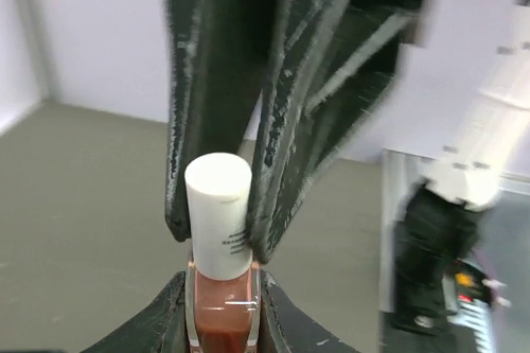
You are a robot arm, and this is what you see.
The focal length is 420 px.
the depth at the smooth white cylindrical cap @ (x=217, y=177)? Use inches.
It's 3.8 inches away.
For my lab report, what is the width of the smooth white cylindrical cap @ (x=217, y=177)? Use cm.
Probably around 1.3 centimetres.
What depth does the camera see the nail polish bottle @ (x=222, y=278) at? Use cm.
Approximately 11.0 centimetres.
